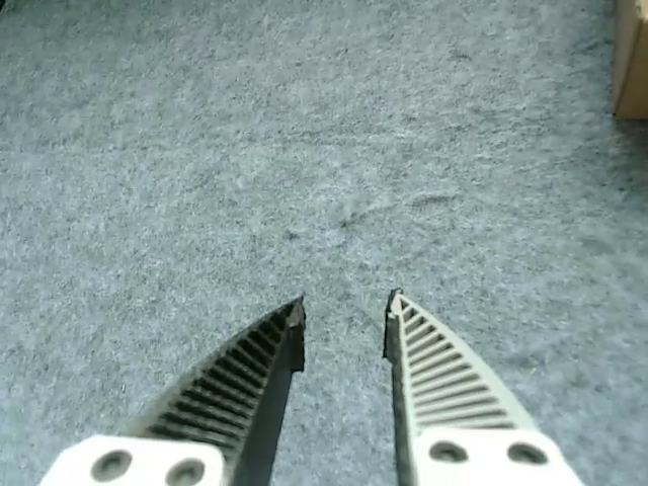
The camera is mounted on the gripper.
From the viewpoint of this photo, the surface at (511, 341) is 16.1 cm away.
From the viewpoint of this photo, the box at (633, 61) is 14.1 cm away.
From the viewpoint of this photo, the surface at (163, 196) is 25.2 cm away.
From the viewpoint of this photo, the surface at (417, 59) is 21.7 cm away.
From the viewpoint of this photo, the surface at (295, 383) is 18.6 cm away.
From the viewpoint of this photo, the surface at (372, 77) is 22.4 cm away.
